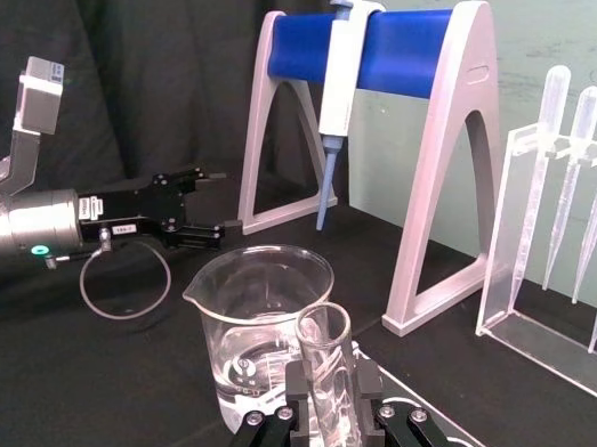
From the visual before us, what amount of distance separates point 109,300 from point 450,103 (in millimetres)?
394

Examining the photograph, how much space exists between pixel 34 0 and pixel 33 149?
1.533ft

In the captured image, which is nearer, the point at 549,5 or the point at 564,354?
the point at 564,354

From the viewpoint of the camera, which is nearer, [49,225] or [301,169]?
[49,225]

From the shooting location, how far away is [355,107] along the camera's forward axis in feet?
3.344

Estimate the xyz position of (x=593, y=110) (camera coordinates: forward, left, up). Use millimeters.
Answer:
(295, -193, 74)

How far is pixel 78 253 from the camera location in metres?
0.439

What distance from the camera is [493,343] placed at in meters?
0.400

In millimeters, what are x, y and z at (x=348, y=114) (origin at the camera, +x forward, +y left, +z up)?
(434, -48, 104)

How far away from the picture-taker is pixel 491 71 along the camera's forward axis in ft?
1.197

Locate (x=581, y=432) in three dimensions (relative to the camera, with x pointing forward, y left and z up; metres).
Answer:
(0.311, -0.200, -0.148)

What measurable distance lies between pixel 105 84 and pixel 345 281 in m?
0.564

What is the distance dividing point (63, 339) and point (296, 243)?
29.1 centimetres

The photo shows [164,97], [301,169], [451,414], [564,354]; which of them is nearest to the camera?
[451,414]

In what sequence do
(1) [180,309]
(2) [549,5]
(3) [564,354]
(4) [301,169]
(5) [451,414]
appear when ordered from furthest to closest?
(4) [301,169], (2) [549,5], (1) [180,309], (3) [564,354], (5) [451,414]

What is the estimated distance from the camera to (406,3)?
2.742 ft

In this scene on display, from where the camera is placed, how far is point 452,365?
38.1 cm

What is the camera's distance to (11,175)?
1.166 ft

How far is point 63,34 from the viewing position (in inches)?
27.75

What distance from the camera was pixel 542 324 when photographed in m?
0.418

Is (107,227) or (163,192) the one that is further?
(163,192)

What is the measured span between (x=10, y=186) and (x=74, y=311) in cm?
16.7

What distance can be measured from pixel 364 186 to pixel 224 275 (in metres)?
0.794
